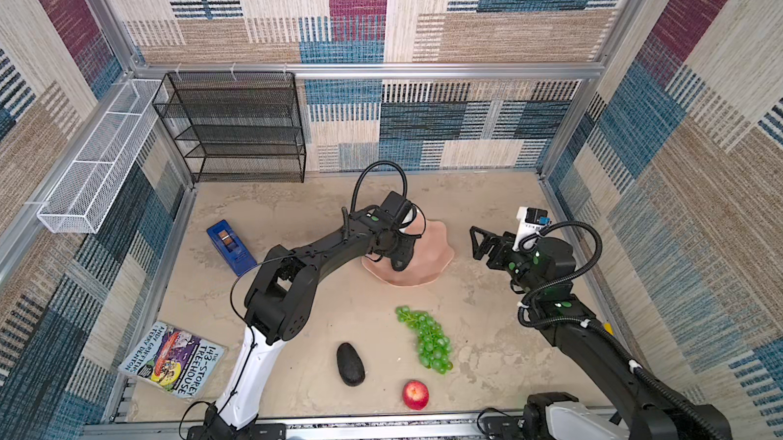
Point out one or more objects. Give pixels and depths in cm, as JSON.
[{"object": "red apple", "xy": [415, 393], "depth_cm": 76.6}, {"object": "green grape bunch", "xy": [435, 349], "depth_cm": 83.1}, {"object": "dark avocado", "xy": [351, 368], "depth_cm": 79.7}, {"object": "blue tape dispenser", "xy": [222, 235], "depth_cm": 99.5}]
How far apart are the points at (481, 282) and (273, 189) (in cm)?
68.8
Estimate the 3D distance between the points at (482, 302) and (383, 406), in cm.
36.5
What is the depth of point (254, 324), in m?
0.598
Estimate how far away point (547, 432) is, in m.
0.651
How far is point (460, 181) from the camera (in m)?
1.218
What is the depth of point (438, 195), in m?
1.200
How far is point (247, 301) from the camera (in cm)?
59.7
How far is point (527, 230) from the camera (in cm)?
74.2
